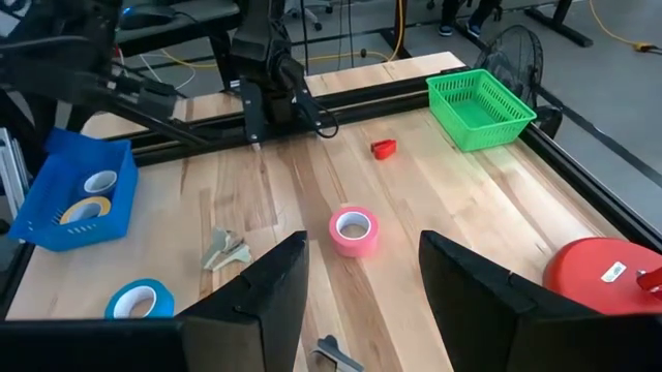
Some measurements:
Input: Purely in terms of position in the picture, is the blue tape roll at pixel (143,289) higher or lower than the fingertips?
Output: The blue tape roll at pixel (143,289) is lower in the picture.
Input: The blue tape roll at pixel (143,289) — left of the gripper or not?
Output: Yes
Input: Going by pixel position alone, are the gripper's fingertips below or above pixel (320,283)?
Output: The gripper's fingertips appear above pixel (320,283) in the picture.
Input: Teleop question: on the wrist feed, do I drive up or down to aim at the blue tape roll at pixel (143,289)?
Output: Shift down.
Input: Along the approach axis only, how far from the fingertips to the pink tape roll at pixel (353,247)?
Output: 24.9 cm from the fingertips.
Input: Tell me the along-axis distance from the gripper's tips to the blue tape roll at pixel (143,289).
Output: Around 20.9 cm to go.
